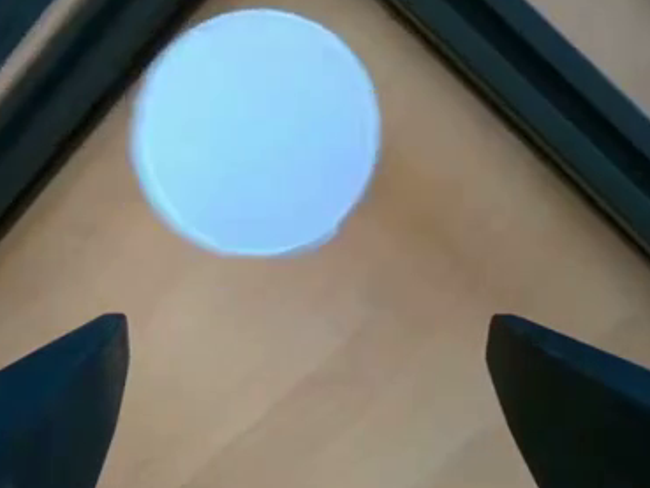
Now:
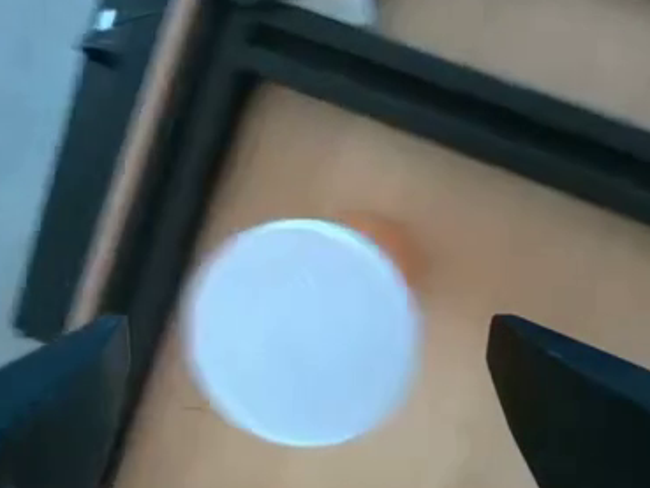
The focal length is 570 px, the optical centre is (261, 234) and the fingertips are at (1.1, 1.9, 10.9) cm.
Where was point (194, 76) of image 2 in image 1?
out of view
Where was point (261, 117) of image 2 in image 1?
out of view
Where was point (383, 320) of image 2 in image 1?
[352, 124]
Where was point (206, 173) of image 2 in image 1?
out of view
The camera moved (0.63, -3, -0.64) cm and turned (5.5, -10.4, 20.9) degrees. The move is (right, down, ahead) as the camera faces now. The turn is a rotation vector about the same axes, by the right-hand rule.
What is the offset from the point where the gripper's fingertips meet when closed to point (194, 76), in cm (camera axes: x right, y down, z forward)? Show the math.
Match in image 1: out of view, so can't triangulate
Depth ≈ 16.2 cm
Right of the camera = (x − centre x) × depth ÷ focal length = (194 − 261) × 16.2 ÷ 570 = -1.9 cm
Down from the camera = (y − centre y) × depth ÷ focal length = (76 − 234) × 16.2 ÷ 570 = -4.5 cm
From the fingertips = (right, down, depth) − fingertips = (-1.9, -4.5, 16.2) − (1.1, 1.9, 10.9) = (-3.0, -6.4, 5.3) cm
Would the fingertips close on that exact spot? no
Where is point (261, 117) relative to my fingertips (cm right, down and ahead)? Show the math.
Match in image 1: out of view, so can't triangulate
Depth ≈ 17.7 cm
Right of the camera = (x − centre x) × depth ÷ focal length = (261 − 261) × 17.7 ÷ 570 = 0.0 cm
Down from the camera = (y − centre y) × depth ÷ focal length = (117 − 234) × 17.7 ÷ 570 = -3.6 cm
From the fingertips = (right, down, depth) − fingertips = (0.0, -3.6, 17.7) − (1.1, 1.9, 10.9) = (-1.1, -5.5, 6.8) cm
Would the fingertips close on that exact spot? no
